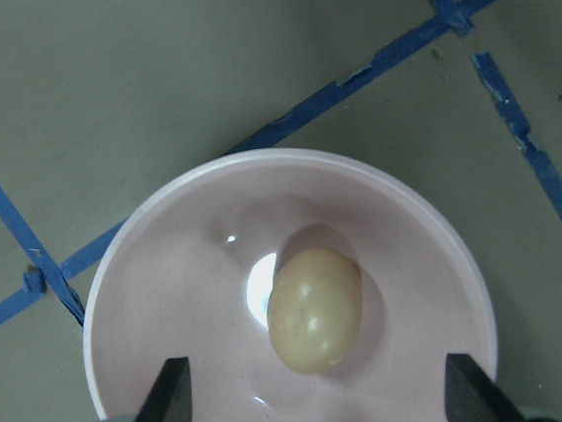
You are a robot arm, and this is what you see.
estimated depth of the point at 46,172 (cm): 23
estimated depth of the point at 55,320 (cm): 24
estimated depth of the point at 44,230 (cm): 23
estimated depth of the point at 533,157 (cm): 22
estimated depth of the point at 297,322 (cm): 19
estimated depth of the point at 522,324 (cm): 23
